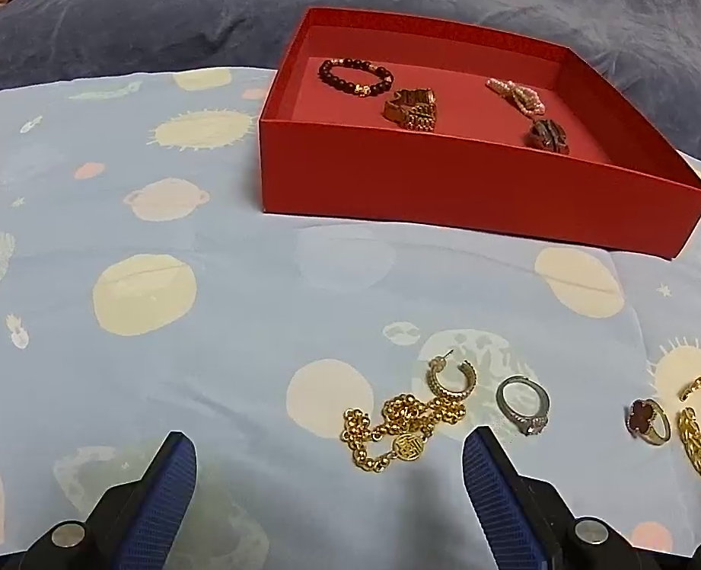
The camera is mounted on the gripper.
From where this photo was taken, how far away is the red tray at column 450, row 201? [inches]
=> 8.5 inches.
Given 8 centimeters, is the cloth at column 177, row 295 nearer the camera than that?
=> No.
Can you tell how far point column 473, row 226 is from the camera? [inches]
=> 8.9 inches.
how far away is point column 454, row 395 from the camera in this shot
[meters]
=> 0.161 meters.
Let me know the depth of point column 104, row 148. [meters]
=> 0.255 meters.
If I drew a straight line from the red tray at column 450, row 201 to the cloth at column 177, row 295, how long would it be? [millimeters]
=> 128 millimeters.
